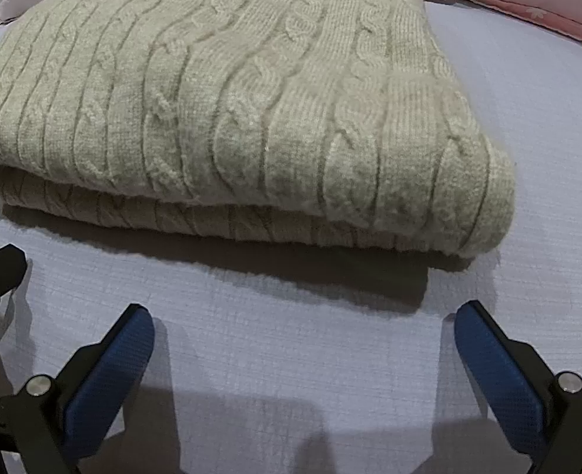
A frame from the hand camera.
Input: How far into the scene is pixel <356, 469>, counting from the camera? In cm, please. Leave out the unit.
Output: 11.2
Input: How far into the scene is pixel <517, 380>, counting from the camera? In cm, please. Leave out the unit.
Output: 7.7
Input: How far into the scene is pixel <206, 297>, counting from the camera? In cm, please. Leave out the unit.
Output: 14.3
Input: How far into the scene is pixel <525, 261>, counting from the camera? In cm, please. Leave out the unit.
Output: 14.3
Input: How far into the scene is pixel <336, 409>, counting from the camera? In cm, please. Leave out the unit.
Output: 12.2
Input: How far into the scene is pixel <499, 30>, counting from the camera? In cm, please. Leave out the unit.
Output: 21.0
